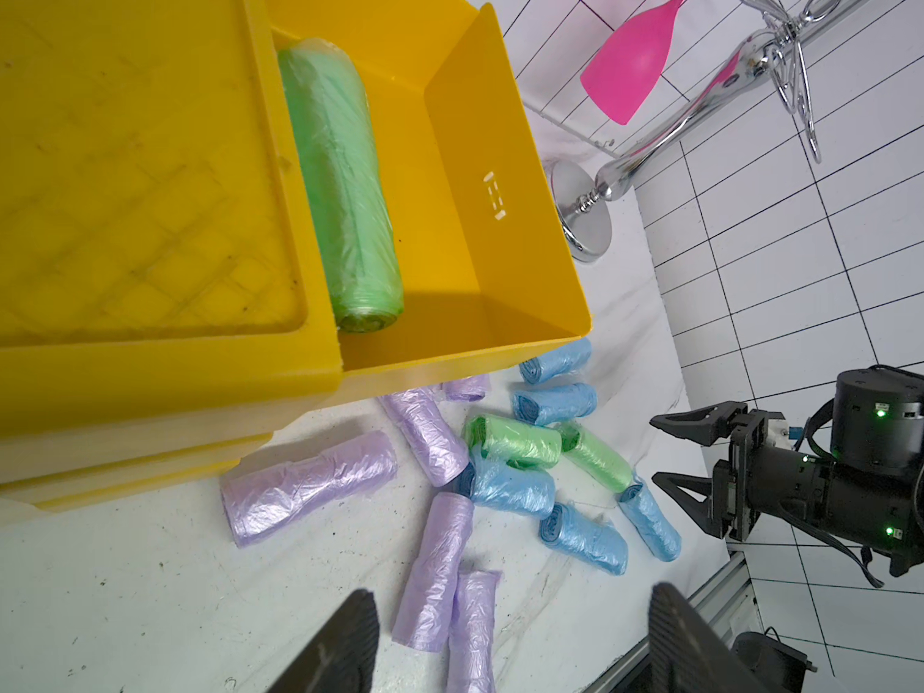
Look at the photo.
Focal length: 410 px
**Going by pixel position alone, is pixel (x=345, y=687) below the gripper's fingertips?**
Yes.

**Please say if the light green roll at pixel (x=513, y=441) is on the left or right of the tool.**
Right.

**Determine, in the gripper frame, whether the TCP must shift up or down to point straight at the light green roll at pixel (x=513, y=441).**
Down.

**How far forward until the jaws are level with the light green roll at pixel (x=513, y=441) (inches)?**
~10.5 inches.

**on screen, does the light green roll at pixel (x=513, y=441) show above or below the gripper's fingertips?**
Above.

